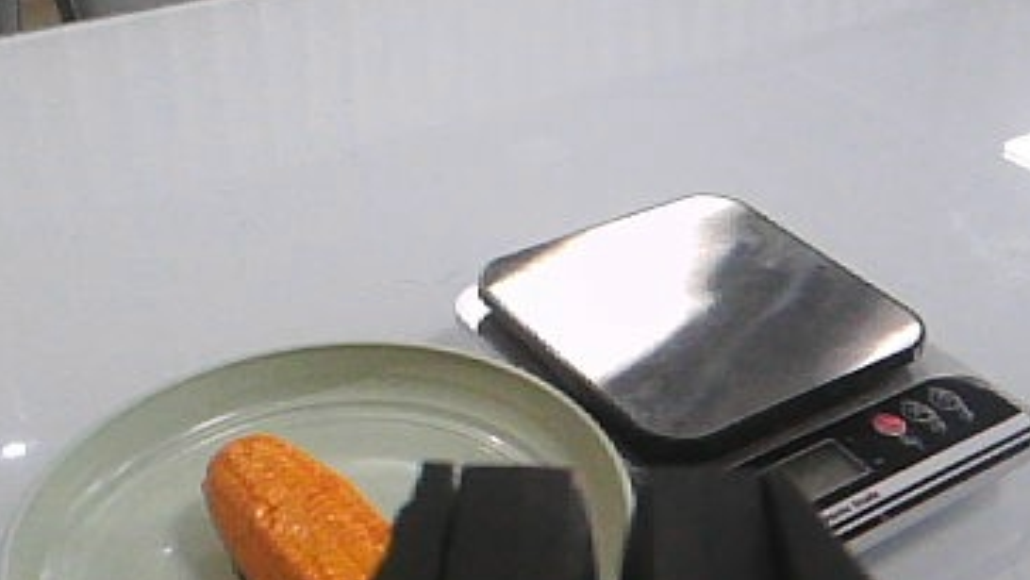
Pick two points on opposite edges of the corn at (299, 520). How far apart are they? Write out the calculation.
Actual size ≈ 4.1 cm
Endpoints: (244, 576), (344, 476)
Size in the image = √((344 - 244)² + (576 - 476)²) = 141 px
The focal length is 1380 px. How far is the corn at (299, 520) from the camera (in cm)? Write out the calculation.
Depth = focal length × actual size / size in the image = 1380 × 4.1 / 141 = 40.1 cm
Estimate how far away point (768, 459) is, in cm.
48.2
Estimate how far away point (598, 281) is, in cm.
55.6
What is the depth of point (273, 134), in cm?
75.7
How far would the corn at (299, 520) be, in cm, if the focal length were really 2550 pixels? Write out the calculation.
Depth = focal length × actual size / size in the image = 2550 × 4.1 / 141 = 74.1 cm
